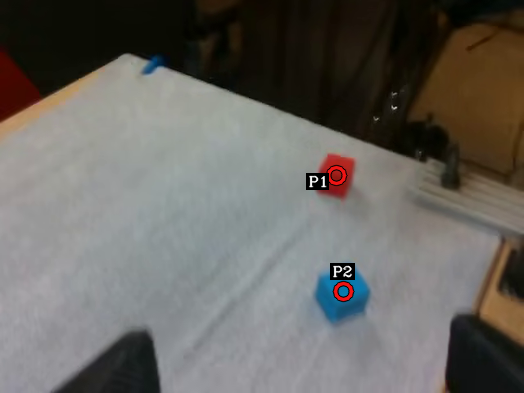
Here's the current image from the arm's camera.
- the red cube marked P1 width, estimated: 43 mm
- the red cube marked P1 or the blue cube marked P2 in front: the blue cube
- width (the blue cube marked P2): 56 mm
